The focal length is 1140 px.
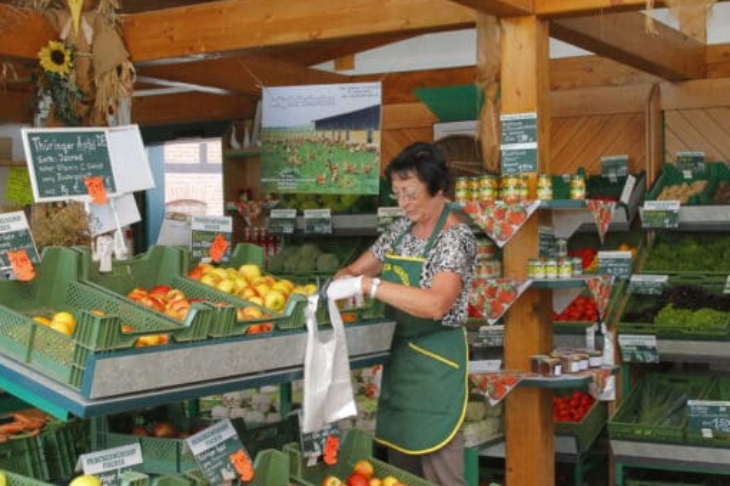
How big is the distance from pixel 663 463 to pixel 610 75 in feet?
11.1

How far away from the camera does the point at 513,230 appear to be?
555 centimetres

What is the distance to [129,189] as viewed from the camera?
15.4 feet

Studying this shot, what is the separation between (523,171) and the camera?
18.6ft

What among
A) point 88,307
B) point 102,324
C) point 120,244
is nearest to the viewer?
point 102,324

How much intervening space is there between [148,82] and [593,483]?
505 centimetres

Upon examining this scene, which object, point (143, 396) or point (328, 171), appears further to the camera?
point (328, 171)

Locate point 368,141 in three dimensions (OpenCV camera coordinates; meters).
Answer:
(0.02, -0.61, 6.85)

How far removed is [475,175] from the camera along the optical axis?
5921 millimetres

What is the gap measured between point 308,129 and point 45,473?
3.12 meters

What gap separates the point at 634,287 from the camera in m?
7.20

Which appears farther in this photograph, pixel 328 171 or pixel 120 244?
pixel 328 171

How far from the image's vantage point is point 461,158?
9145mm

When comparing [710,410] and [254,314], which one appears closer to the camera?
[254,314]

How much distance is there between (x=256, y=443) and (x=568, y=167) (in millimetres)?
4790

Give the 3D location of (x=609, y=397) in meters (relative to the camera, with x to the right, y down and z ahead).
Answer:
(1.31, 0.83, 6.04)

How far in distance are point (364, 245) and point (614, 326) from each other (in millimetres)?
2497

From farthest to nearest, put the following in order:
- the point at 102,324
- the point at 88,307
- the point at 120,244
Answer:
the point at 120,244
the point at 88,307
the point at 102,324

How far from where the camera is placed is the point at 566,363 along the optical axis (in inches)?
226

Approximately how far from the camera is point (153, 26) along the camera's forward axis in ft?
22.8

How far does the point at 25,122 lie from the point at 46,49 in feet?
20.2

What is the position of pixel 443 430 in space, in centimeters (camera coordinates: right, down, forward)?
(32, 78, 471)

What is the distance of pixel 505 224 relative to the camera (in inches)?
220
